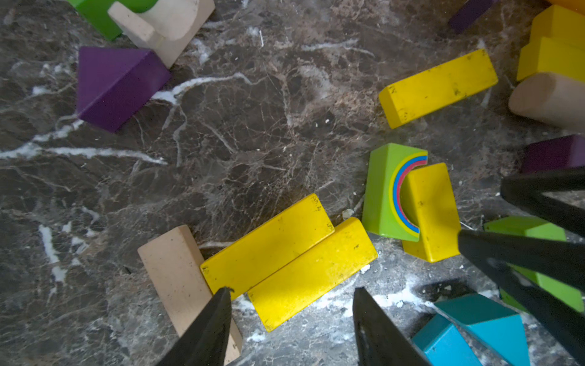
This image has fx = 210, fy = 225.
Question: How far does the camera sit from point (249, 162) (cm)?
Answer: about 16 cm

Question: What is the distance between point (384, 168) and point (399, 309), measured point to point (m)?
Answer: about 0.11 m

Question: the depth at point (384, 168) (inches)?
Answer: about 5 in

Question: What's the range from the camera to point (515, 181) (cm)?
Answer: about 12 cm

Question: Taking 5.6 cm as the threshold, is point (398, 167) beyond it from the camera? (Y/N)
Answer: Y

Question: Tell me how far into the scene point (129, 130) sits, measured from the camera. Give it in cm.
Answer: about 15 cm

